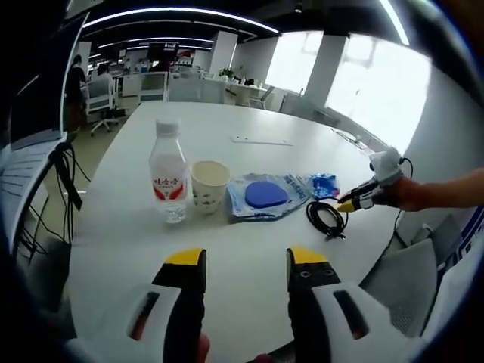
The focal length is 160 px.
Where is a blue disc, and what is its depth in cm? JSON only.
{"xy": [262, 194], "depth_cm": 36.4}
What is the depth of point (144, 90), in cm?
177.2
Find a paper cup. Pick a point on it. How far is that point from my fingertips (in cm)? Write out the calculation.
Where the fingertips would meet: at (243, 243), depth ≈ 12.4 cm
Paper cup: at (210, 175), depth ≈ 29.0 cm
Ahead = object depth − fingertip depth = 29.0 − 12.4 = 16.6 cm
Right of the fingertips ≈ -6.4 cm
Down from the fingertips ≈ -6.1 cm
Distance = √(ahead² + right² + down²) = √(16.6² + (-6.4)² + (-6.1)²) = 18.8 cm
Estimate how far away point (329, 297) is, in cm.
5.1
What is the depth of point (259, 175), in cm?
41.3
